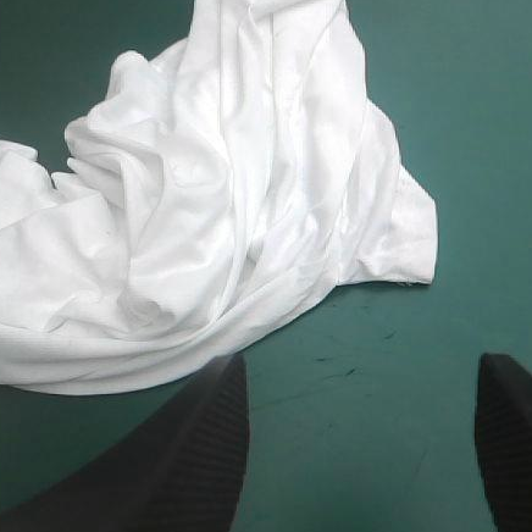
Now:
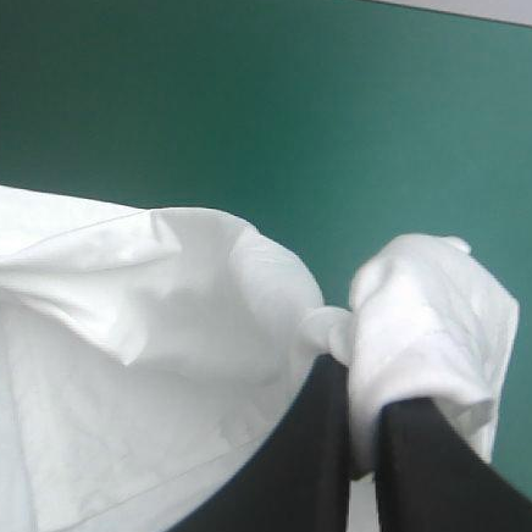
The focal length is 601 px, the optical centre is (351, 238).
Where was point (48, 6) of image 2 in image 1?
out of view
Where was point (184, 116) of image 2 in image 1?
out of view
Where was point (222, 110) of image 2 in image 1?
out of view
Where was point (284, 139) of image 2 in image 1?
out of view
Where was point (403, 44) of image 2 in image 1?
out of view
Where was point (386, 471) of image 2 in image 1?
on the gripper
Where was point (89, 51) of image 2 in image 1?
out of view
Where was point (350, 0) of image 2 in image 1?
out of view
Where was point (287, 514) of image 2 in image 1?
on the gripper
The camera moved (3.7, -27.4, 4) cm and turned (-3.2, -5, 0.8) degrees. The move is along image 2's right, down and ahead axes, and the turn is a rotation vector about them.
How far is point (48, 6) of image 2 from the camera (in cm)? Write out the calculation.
Match in image 1: out of view, so can't triangulate
Estimated depth: about 55.4 cm
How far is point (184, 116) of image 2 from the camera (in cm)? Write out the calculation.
Match in image 1: out of view, so can't triangulate
Estimated depth: about 50.1 cm
